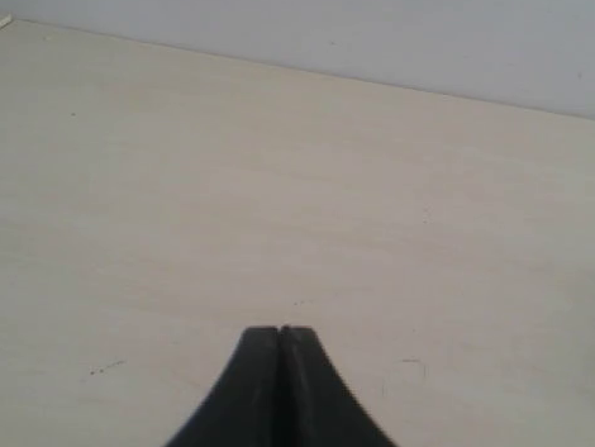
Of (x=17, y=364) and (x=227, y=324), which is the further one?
(x=227, y=324)

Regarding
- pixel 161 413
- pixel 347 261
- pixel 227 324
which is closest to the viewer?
pixel 161 413

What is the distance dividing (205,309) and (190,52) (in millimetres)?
387

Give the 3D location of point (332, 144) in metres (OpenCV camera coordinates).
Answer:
(0.031, -0.069, 0.546)

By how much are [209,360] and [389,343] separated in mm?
105

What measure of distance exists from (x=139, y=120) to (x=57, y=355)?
0.262 meters

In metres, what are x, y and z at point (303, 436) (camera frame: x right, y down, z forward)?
(0.001, 0.027, 0.080)

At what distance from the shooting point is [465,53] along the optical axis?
633 millimetres

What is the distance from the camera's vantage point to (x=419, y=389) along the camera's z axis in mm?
342

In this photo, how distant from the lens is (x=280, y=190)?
0.477 meters

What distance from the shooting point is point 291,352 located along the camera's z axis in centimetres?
10.3

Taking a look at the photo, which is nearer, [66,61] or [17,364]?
[17,364]

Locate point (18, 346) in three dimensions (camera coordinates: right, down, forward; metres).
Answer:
(-0.147, 0.065, 0.328)

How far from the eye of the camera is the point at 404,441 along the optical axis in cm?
31.5

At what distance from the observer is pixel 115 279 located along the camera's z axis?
0.377 metres

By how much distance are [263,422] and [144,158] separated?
1.401 feet

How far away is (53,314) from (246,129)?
257mm

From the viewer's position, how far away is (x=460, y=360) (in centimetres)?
36.4

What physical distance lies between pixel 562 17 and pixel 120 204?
44.8 cm

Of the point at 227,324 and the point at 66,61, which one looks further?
the point at 66,61

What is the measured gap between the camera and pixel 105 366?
1.066 ft

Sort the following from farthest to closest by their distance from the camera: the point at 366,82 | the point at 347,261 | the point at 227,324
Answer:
the point at 366,82 → the point at 347,261 → the point at 227,324

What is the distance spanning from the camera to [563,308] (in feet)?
1.354
